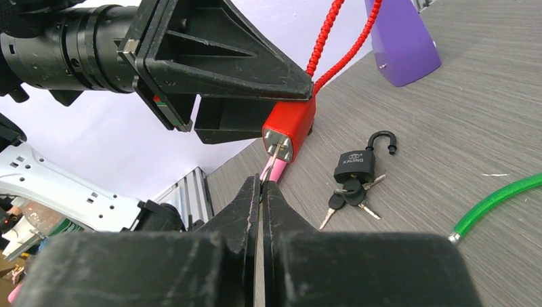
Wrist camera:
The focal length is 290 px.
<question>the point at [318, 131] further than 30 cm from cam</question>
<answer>yep</answer>
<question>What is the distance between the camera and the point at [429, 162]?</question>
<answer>40.3 cm</answer>
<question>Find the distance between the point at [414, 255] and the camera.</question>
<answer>3.3 cm</answer>
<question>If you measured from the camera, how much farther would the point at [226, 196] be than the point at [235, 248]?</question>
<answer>58.0 cm</answer>
